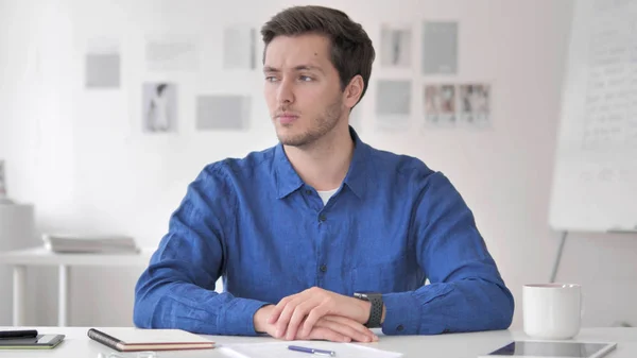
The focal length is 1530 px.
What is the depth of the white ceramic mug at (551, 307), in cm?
264.8
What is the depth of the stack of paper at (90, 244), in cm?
445.4
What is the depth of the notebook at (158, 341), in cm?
254.2
